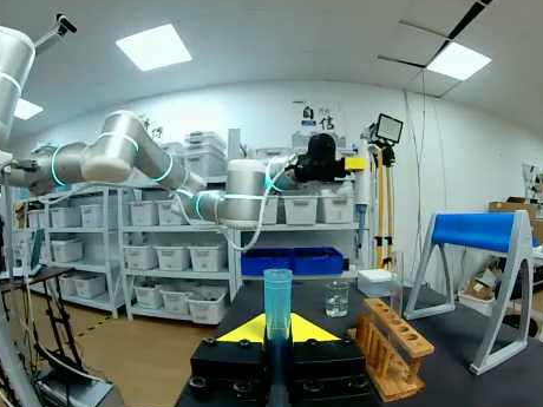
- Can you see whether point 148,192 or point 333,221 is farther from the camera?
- point 148,192
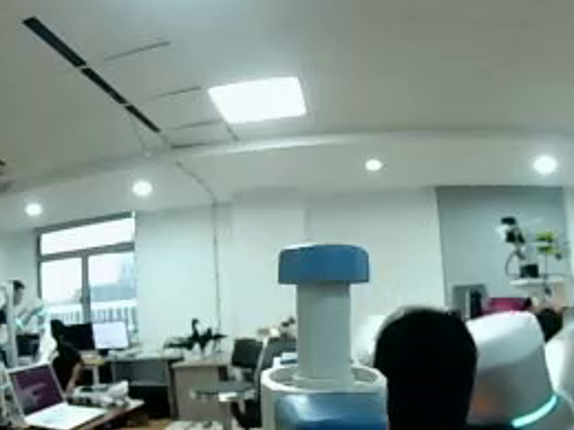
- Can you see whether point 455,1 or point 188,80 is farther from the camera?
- point 188,80
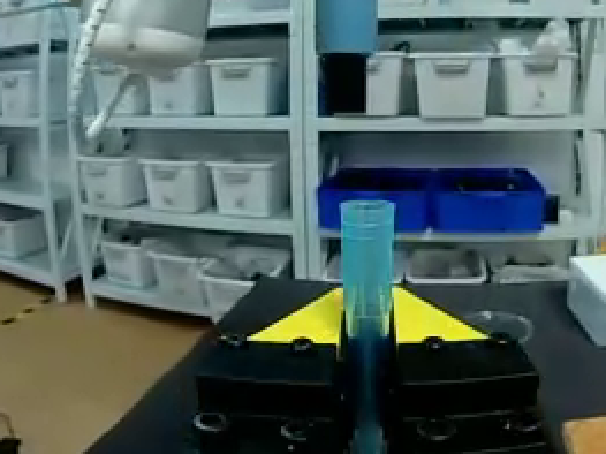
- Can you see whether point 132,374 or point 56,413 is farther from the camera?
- point 132,374
